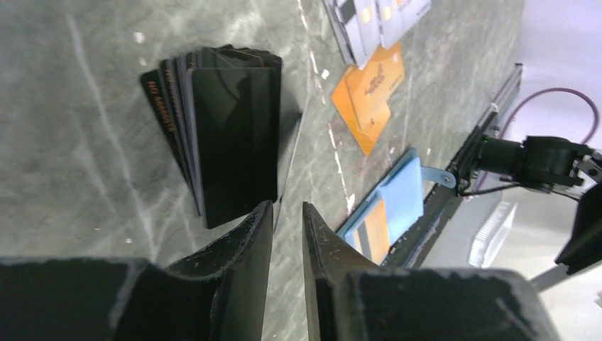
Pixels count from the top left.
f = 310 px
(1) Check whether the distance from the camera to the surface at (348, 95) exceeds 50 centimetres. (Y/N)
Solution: N.
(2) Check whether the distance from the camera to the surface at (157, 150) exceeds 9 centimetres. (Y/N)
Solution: Y.
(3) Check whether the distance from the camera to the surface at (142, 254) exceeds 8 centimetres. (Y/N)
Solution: Y.
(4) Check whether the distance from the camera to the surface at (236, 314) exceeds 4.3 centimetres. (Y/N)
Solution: Y.
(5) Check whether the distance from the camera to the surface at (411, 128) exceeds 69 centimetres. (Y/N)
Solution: N.
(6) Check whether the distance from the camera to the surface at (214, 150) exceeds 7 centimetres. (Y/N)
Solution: Y.
